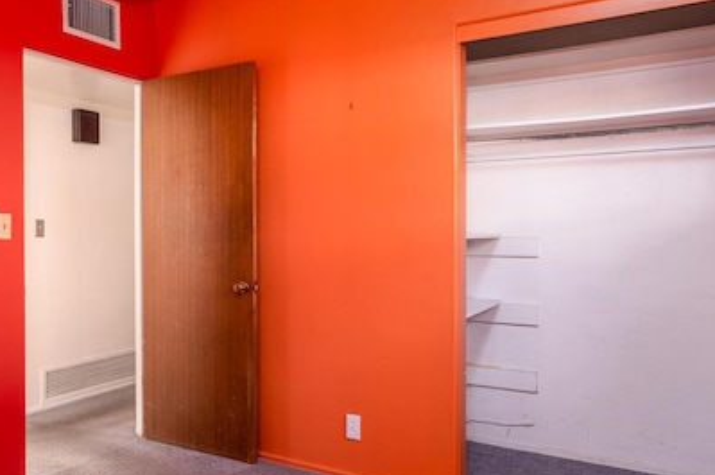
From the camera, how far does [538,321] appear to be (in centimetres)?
366

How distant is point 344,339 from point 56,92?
9.34ft

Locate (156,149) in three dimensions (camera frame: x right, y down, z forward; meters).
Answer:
(-1.20, -0.52, 3.55)

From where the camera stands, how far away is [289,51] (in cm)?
326

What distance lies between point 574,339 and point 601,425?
479mm

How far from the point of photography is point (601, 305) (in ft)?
11.5

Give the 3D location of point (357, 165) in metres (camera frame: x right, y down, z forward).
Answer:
(-0.01, -0.36, 3.07)

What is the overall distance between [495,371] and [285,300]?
139cm

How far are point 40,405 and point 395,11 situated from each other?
3.56 meters

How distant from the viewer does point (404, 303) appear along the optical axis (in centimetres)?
297

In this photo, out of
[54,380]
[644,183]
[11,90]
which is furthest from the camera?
[54,380]

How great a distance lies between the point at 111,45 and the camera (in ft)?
11.2

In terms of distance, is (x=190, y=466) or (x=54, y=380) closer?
(x=190, y=466)

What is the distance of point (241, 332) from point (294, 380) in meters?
0.39

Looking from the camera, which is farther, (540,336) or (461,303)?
(540,336)

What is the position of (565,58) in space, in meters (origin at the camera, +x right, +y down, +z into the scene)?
(1.13, -0.99, 3.48)

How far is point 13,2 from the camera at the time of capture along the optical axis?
9.32 ft

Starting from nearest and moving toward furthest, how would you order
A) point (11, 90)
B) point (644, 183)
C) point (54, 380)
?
point (11, 90) → point (644, 183) → point (54, 380)

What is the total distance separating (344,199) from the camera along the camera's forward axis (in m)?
3.10

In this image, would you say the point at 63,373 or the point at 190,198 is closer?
the point at 190,198

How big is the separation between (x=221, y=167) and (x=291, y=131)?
17.1 inches

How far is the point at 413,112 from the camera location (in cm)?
294

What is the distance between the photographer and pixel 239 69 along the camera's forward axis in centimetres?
327
